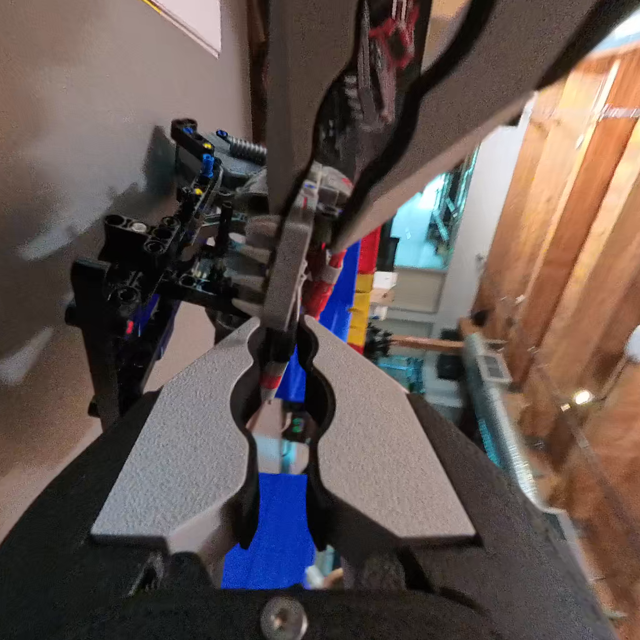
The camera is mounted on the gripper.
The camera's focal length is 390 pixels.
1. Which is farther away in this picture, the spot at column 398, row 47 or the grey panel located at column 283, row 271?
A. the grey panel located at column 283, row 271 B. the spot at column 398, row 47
B.
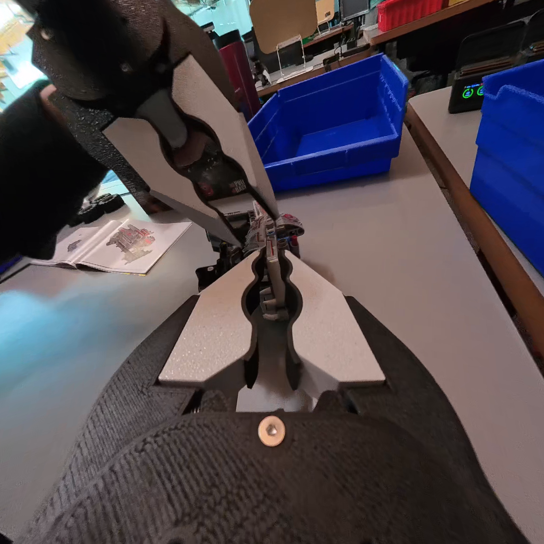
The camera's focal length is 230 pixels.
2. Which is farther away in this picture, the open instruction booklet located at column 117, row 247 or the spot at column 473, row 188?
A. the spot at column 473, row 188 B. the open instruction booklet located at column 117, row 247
B.
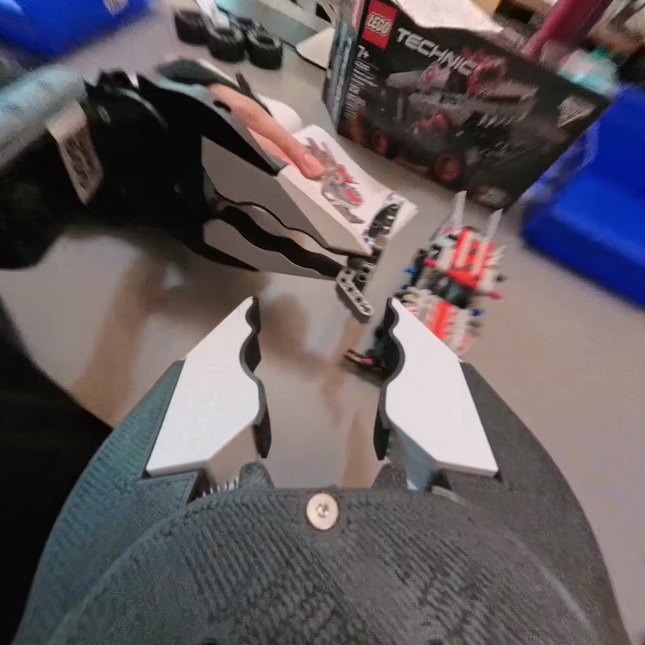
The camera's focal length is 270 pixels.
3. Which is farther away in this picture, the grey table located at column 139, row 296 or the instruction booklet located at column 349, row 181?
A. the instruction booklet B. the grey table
A.
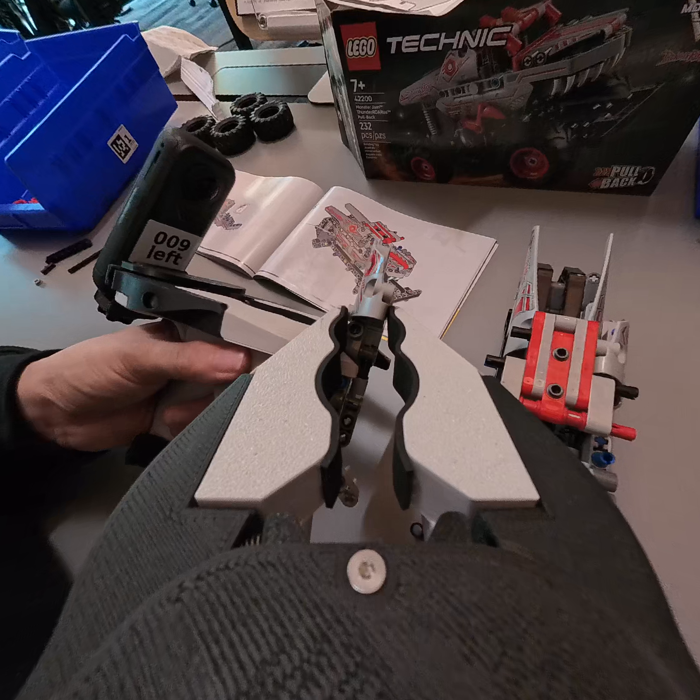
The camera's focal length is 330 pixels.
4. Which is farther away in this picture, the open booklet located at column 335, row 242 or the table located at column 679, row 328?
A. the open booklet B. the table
A.
